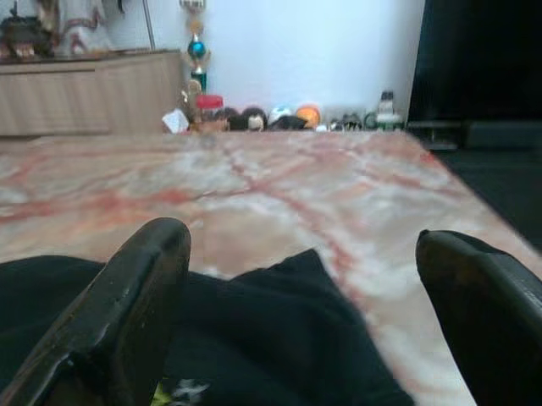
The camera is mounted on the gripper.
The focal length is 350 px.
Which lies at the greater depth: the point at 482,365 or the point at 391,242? the point at 391,242
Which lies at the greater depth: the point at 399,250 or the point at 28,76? the point at 28,76
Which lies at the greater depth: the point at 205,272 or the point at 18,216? the point at 18,216
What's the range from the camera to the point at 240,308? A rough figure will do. 19cm
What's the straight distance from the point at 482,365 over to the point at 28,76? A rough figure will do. 103cm
